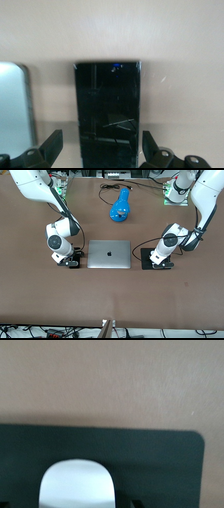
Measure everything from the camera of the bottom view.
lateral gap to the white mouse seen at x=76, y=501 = right by 5 millimetres
